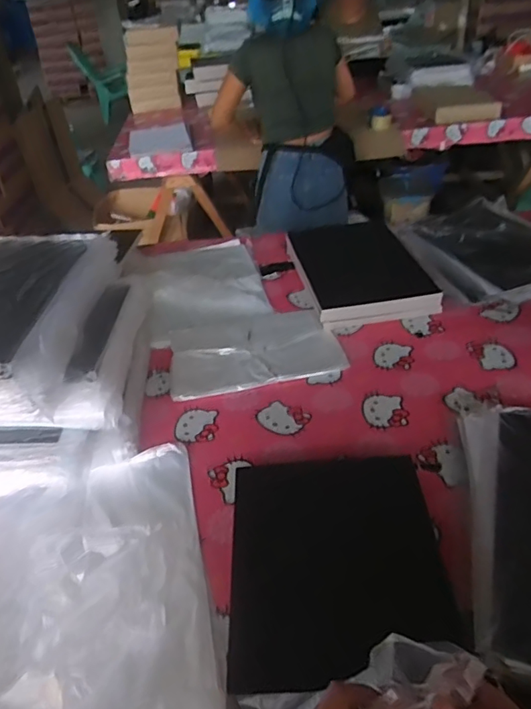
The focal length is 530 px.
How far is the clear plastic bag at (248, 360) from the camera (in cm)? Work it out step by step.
Edge pixels: (169, 368), (338, 339)
Physical size ~ 33.7 cm
Size in the image = sqrt((338 - 169)**2 + (368 - 339)**2) = 171 px
Depth = focal length * physical size / size in the image = 530 * 33.7 / 171 = 104.5 cm
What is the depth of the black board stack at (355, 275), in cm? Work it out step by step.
Edge pixels: (287, 235), (441, 311)
Physical size ~ 39.4 cm
Size in the image = sqrt((441 - 287)**2 + (311 - 235)**2) = 172 px
Depth = focal length * physical size / size in the image = 530 * 39.4 / 172 = 121.4 cm
